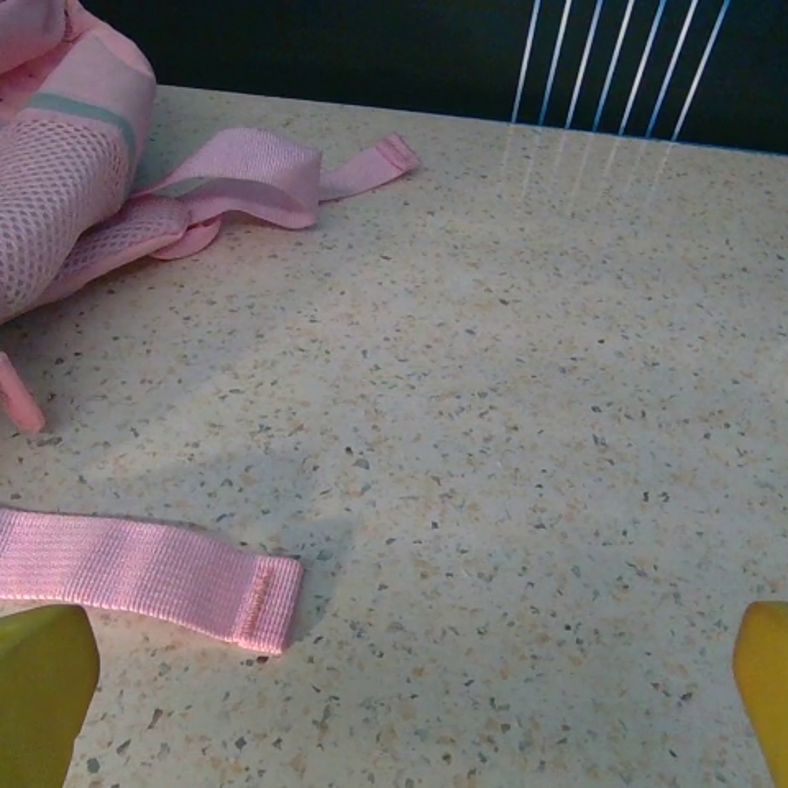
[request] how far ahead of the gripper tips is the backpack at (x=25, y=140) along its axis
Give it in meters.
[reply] 0.163 meters
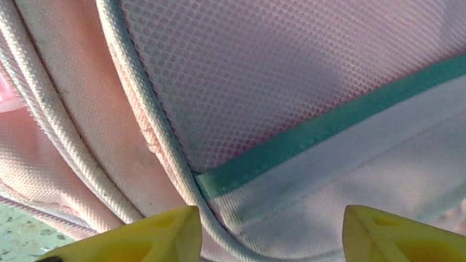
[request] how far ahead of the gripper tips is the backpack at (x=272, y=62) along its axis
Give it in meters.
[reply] 0.026 meters
